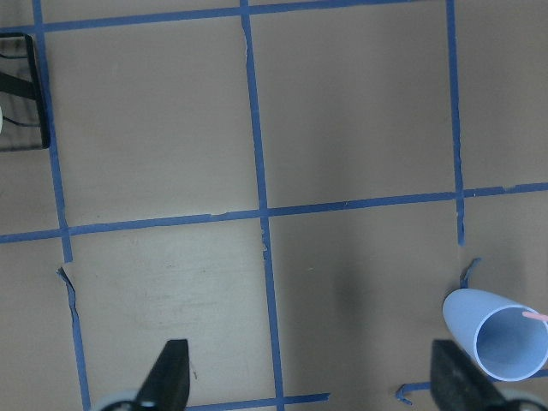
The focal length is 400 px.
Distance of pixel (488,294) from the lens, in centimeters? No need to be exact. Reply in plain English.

45 centimetres, roughly.

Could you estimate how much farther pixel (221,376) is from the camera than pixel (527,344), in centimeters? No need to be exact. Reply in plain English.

7 centimetres behind.

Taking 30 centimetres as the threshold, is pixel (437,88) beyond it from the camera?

yes

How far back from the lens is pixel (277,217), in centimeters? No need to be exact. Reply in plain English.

Roughly 48 centimetres from the viewpoint.

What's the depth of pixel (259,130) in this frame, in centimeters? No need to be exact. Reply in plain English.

Around 48 centimetres.

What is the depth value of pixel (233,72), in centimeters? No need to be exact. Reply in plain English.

Roughly 47 centimetres from the viewpoint.

